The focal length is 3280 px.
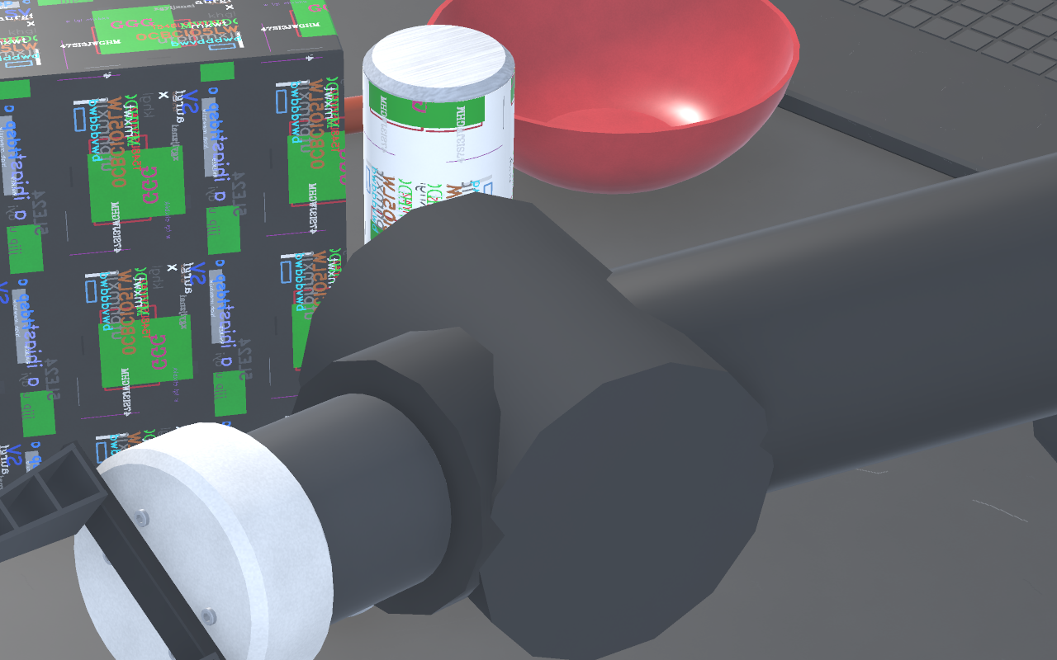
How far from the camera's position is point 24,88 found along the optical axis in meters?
1.221

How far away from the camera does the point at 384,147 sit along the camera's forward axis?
1.417m

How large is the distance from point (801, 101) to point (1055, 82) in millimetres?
130

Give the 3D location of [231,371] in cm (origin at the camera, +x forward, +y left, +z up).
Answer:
(130.9, 11.9, -1.7)

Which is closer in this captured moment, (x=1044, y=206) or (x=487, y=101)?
(x=1044, y=206)

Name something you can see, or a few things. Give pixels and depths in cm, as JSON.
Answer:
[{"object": "bowl", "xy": [634, 84], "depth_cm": 163.5}]

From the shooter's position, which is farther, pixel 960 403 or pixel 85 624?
pixel 85 624

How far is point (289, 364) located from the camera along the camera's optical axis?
51.69 inches

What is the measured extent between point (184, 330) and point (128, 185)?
7.1cm

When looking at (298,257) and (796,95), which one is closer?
(298,257)

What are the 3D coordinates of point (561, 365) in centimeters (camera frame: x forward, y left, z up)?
(97.0, -1.0, -1.0)

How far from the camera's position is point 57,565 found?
4.297 ft

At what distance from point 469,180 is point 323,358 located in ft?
1.286

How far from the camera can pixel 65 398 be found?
129.9 centimetres

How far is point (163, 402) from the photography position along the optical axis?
4.297 feet

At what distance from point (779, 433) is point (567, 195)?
566mm

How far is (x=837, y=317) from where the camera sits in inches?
39.56

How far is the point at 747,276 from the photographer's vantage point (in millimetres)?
1011
